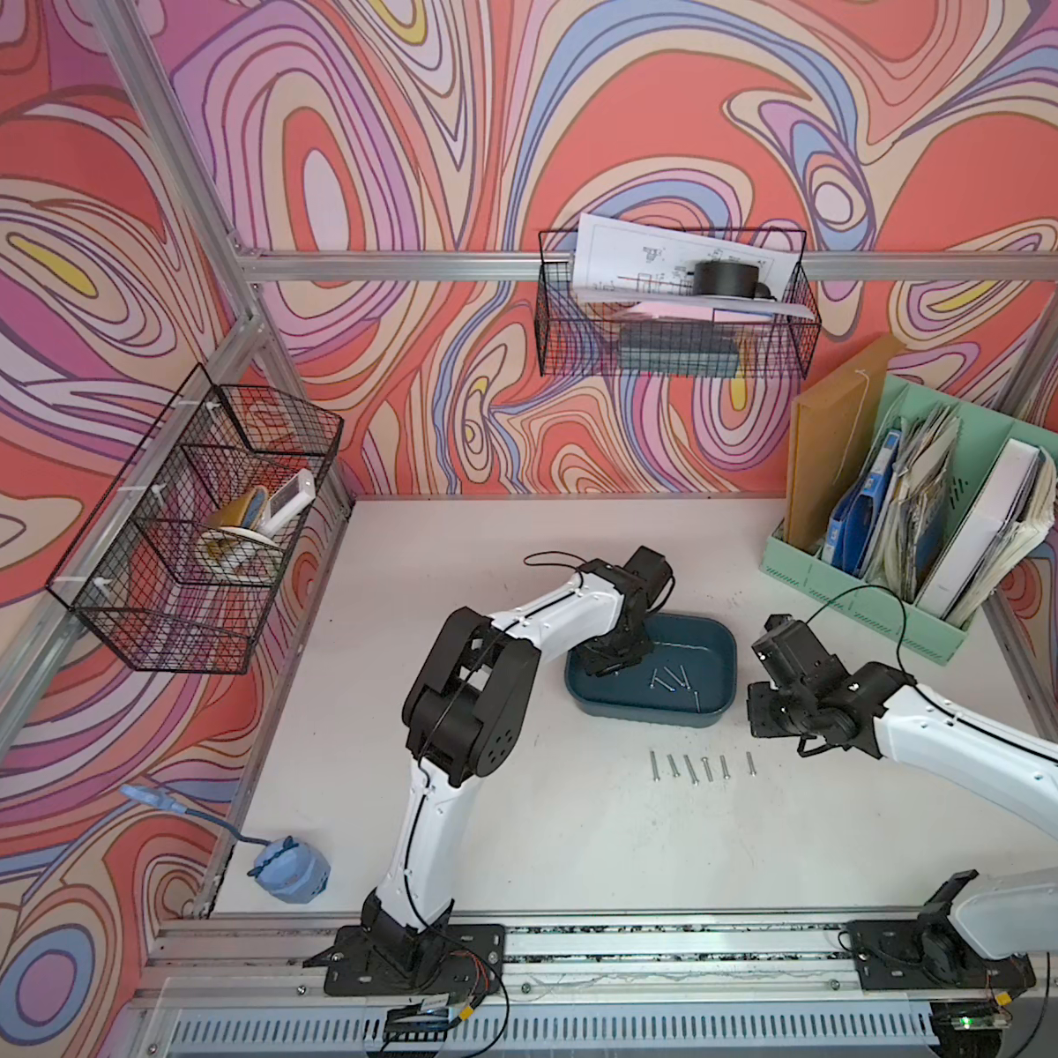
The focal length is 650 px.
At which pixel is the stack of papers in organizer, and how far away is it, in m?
(926, 437), 0.950 m
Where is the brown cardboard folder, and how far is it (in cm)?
(829, 424), 88.6 cm
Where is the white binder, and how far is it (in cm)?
(1007, 487), 87.3 cm
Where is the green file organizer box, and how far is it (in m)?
(917, 512), 0.910 m
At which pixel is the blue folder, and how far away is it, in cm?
(851, 529), 99.4 cm
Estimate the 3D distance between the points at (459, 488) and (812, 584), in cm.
68.1
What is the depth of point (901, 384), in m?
1.019
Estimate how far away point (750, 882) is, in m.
0.815
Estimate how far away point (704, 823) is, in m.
0.860
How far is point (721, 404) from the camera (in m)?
1.118
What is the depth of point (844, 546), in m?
1.015
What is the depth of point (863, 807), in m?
0.876
